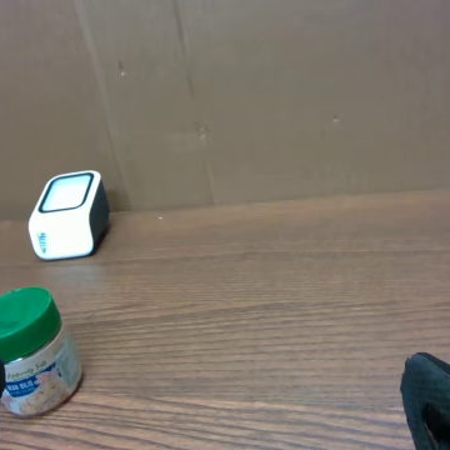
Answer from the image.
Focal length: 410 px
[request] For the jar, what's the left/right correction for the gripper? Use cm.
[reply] left: 14.5 cm
